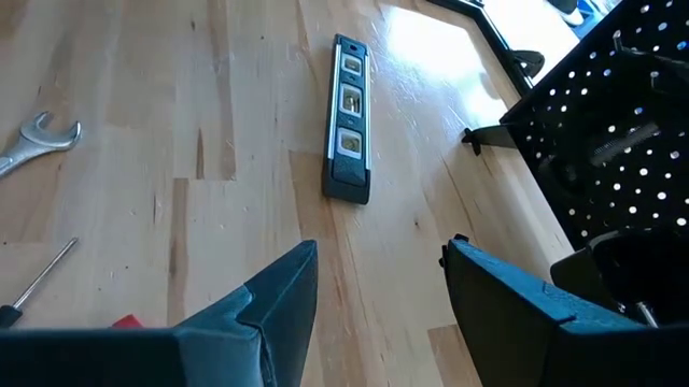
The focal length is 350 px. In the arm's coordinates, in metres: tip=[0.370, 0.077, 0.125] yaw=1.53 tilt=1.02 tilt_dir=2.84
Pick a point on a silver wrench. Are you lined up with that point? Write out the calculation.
Silver wrench: at (39, 141)
Going straight down, the gripper lands at: (281, 343)
Gap right in the image ≈ -0.167 m
Gap up in the image ≈ 0.102 m
Image right, in the arm's axes = (cos(yaw), sin(yaw)) = (cos(1.53), sin(1.53)) = (0.041, 0.999)
Image up, in the arm's axes = (-sin(yaw), cos(yaw)) = (-0.999, 0.041)
Move = gap right × image right + gap up × image up = -0.167 × (0.041, 0.999) + 0.102 × (-0.999, 0.041) = (-0.109, -0.163) m
Target = tip + move = (0.370, 0.077) + (-0.109, -0.163) = (0.261, -0.086) m
Distance to move = √((-0.109)² + (-0.163)²) = 0.196 m
Lined up (within 0.02 m)? 0.196 ≥ 0.02, so no
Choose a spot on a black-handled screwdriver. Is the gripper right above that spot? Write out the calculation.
Black-handled screwdriver: at (11, 311)
Going straight down, the gripper lands at: (281, 343)
Gap right in the image ≈ -0.134 m
Gap up in the image ≈ 0.002 m
Image right, in the arm's axes = (cos(yaw), sin(yaw)) = (cos(1.53), sin(1.53)) = (0.041, 0.999)
Image up, in the arm's axes = (-sin(yaw), cos(yaw)) = (-0.999, 0.041)
Move = gap right × image right + gap up × image up = -0.134 × (0.041, 0.999) + 0.002 × (-0.999, 0.041) = (-0.007, -0.134) m
Target = tip + move = (0.370, 0.077) + (-0.007, -0.134) = (0.363, -0.057) m
Distance to move = √((-0.007)² + (-0.134)²) = 0.134 m
Lined up (within 0.02 m)? 0.134 ≥ 0.02, so no
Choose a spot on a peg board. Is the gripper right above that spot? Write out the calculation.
Peg board: at (637, 187)
Going straight down, the gripper lands at: (281, 343)
Gap right in the image ≈ 0.291 m
Gap up in the image ≈ 0.138 m
Image right, in the arm's axes = (cos(yaw), sin(yaw)) = (cos(1.53), sin(1.53)) = (0.041, 0.999)
Image up, in the arm's axes = (-sin(yaw), cos(yaw)) = (-0.999, 0.041)
Move = gap right × image right + gap up × image up = 0.291 × (0.041, 0.999) + 0.138 × (-0.999, 0.041) = (-0.126, 0.296) m
Target = tip + move = (0.370, 0.077) + (-0.126, 0.296) = (0.244, 0.373) m
Distance to move = √((-0.126)² + 0.296²) = 0.322 m
Lined up (within 0.02 m)? 0.322 ≥ 0.02, so no
